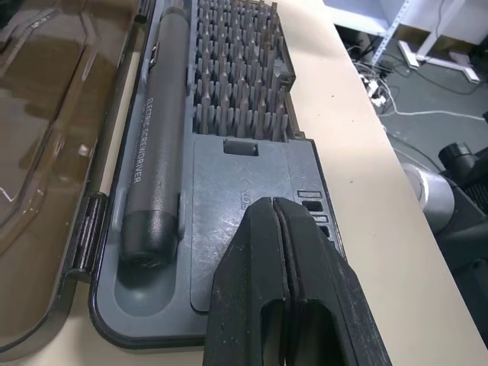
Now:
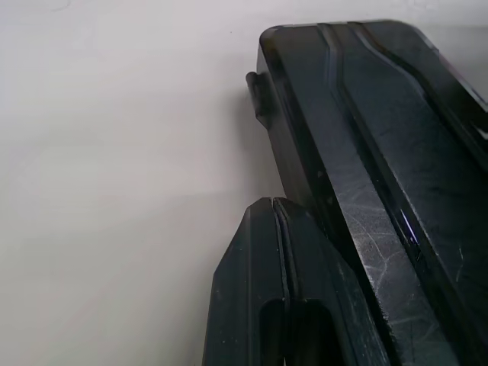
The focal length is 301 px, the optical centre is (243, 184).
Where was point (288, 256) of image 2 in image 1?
on the gripper
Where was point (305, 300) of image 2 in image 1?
on the gripper
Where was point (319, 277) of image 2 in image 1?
on the gripper
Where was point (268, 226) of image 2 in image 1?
on the gripper
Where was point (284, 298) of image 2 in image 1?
on the gripper
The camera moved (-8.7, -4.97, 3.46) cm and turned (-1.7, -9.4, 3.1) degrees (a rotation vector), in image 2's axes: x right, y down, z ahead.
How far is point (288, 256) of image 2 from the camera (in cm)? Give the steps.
In image 1: it moves with the camera, so can't triangulate
Estimated depth: about 6.5 cm
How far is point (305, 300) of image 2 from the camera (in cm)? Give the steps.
In image 1: it moves with the camera, so can't triangulate
Estimated depth: about 5.6 cm
